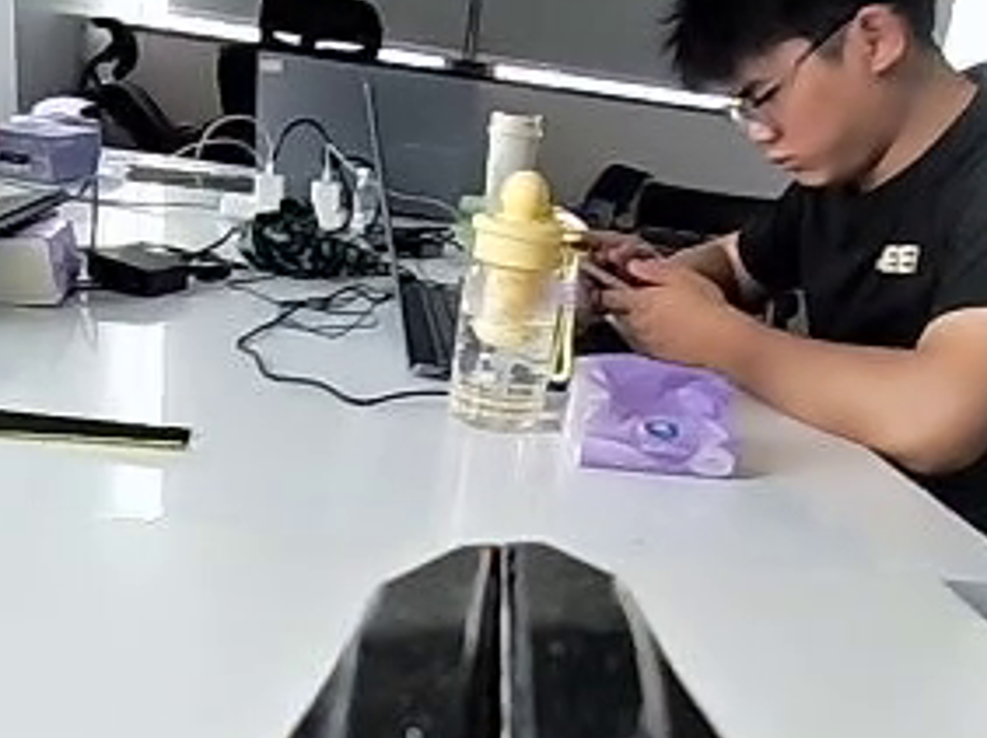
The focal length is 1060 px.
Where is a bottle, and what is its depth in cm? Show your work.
Pixel: (516, 274)
Endpoints: (462, 293), (562, 307)
Size in the image = √((562 - 462)² + (307 - 293)²) = 101 px
True size ≈ 7.6 cm
Depth = focal length · true size / size in the image = 1060 · 7.6 / 101 = 79.8 cm
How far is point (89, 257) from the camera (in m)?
1.020
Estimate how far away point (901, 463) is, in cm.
89.0
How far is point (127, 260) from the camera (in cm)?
101.7
